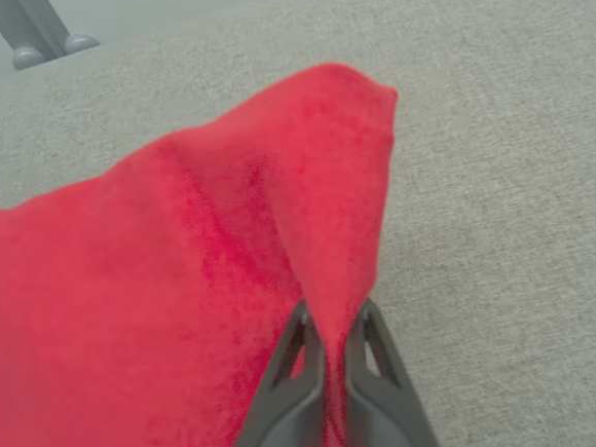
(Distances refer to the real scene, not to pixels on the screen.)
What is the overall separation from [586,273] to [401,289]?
6.3cm

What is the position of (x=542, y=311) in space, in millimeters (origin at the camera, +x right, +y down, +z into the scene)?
(81, 29, 164)

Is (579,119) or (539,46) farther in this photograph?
(539,46)

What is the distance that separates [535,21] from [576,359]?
0.185m

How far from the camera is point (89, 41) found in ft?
2.037

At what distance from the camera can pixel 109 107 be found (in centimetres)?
28.1

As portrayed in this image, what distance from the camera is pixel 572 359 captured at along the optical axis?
0.153 m

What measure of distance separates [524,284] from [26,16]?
0.633m

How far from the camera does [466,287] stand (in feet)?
0.571

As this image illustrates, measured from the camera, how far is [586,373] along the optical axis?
0.493ft

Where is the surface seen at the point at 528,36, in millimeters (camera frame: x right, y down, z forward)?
(114, -92, 254)

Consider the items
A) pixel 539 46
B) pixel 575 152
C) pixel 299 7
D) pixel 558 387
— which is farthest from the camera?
pixel 299 7

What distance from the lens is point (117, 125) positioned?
0.266 metres

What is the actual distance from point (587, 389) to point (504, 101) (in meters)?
0.132

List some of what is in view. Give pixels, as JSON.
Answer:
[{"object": "red cloth", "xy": [67, 356]}]

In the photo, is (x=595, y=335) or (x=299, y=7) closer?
(x=595, y=335)

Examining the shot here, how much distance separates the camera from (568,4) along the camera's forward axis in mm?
268

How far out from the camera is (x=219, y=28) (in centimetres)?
31.6
